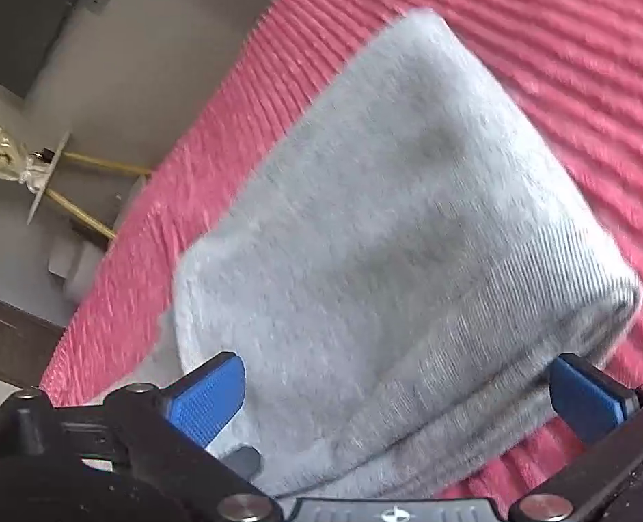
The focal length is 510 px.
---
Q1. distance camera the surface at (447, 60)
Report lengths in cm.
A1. 25.5 centimetres.

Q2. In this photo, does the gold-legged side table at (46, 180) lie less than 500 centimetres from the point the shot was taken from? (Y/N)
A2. Y.

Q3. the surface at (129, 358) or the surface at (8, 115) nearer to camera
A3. The surface at (129, 358).

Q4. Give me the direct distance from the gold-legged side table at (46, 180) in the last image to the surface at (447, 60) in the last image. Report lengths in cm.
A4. 210.4 centimetres.

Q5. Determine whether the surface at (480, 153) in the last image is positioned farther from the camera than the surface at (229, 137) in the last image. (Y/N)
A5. N.

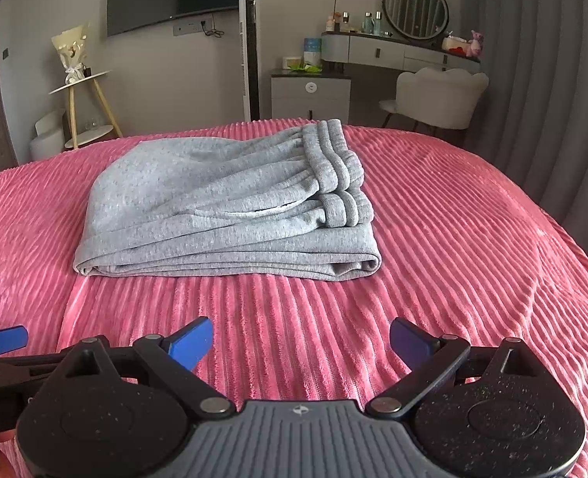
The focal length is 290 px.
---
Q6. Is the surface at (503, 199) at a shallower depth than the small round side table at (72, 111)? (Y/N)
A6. Y.

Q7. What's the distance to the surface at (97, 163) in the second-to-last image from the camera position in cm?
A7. 214.8 centimetres.

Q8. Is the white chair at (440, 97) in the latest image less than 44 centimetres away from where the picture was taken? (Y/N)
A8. N.

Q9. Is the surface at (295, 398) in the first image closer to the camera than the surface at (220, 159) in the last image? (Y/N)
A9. Y.

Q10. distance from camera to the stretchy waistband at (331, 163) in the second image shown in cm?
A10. 29.0 centimetres.

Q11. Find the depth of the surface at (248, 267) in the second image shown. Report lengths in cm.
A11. 27.0 centimetres.

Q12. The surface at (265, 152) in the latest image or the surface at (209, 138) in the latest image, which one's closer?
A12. The surface at (265, 152) in the latest image.

